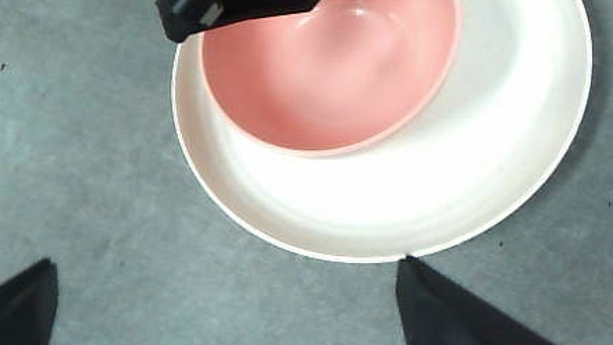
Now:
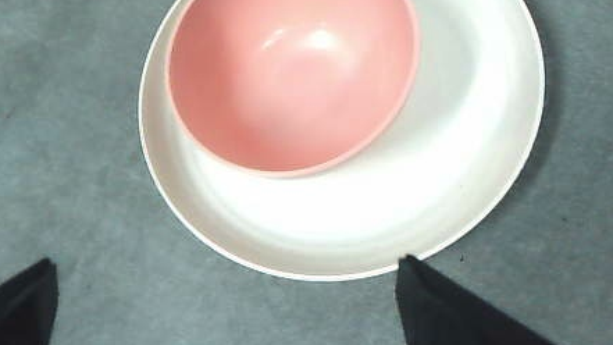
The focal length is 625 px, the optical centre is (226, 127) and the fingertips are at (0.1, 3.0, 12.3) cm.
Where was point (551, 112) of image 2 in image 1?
[598, 93]
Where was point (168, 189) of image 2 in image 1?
[201, 169]
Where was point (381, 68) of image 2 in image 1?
[421, 48]
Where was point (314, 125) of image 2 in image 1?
[349, 104]
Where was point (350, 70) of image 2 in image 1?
[389, 48]
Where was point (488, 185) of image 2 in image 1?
[530, 169]
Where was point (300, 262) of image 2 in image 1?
[333, 243]
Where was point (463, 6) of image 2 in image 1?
out of view
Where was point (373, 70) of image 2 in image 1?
[412, 49]
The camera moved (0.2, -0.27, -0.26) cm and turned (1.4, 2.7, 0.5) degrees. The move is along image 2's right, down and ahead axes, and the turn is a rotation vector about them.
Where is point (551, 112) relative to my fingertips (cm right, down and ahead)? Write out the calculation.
In image 1: (598, 93)
Lens distortion: small
With the camera's turn undone = (598, 93) rotated by (-1.4, -2.7, -0.5) degrees = (559, 106)
Shift in x = 559 - 551 = 8 px, too small to triangulate
Estimated depth ~ 30.3 cm
Right of the camera ~ 15.6 cm
Down from the camera ~ -0.7 cm
Offset = (right, down, depth) - fingertips = (15.6, -0.7, 30.3) - (0.1, 3.0, 12.3) = (15.5, -3.7, 18.0) cm
Would the fingertips close on that exact spot? no
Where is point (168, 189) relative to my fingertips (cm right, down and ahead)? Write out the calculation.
In image 1: (201, 169)
Lens distortion: small
With the camera's turn undone = (201, 169) rotated by (-1.4, -2.7, -0.5) degrees = (172, 185)
Shift in x = 172 - 168 = 4 px, too small to triangulate
Estimated depth ~ 32.8 cm
Right of the camera = (x - centre x) * depth / focal length = (168 - 226) * 32.8 / 625 = -3.0 cm
Down from the camera = (y - centre y) * depth / focal length = (189 - 127) * 32.8 / 625 = 3.3 cm
Offset = (right, down, depth) - fingertips = (-3.0, 3.3, 32.8) - (0.1, 3.0, 12.3) = (-3.1, 0.3, 20.5) cm
Would the fingertips close on that exact spot? no
